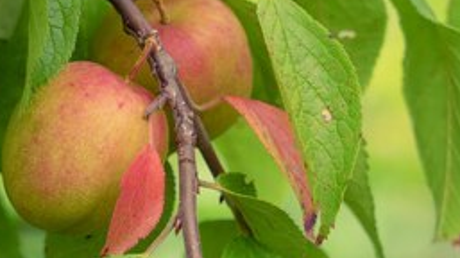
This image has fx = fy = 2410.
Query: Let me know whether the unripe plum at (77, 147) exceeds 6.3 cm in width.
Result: No.
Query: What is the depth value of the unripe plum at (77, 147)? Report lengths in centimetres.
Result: Roughly 59.4 cm.
